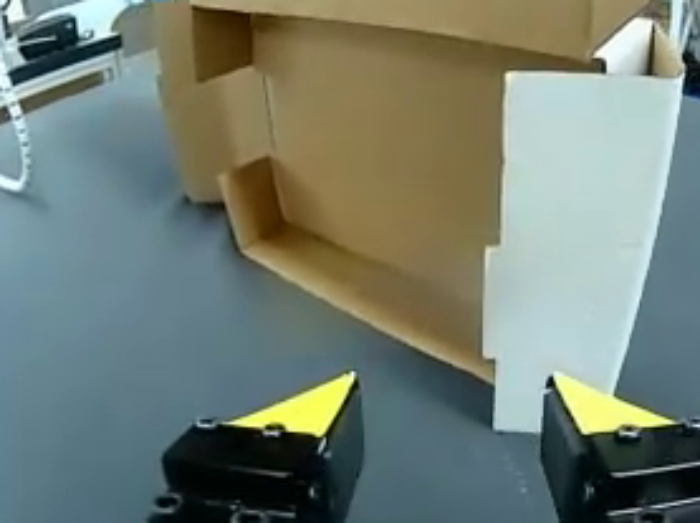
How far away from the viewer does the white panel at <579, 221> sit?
Approx. 4.8in

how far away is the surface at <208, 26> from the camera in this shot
Approx. 9.5in

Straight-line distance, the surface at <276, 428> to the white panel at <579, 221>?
Approx. 3.3in

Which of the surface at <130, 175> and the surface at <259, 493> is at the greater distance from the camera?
The surface at <130, 175>

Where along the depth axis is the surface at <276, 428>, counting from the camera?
Approx. 3.7in

